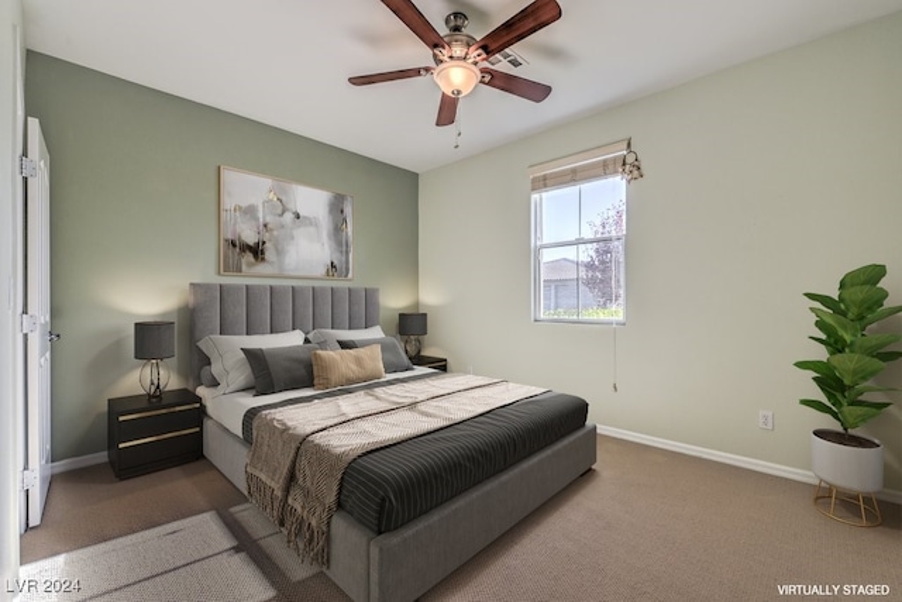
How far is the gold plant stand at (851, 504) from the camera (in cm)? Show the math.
Edges: (813, 497), (881, 515)
True span ≈ 40.6 cm
Apparent span = sqrt((881 - 813)^2 + (515 - 497)^2) = 70 px
Focal length ≈ 410 px
Depth = focal length * true span / apparent span = 410 * 40.6 / 70 = 237.8 cm
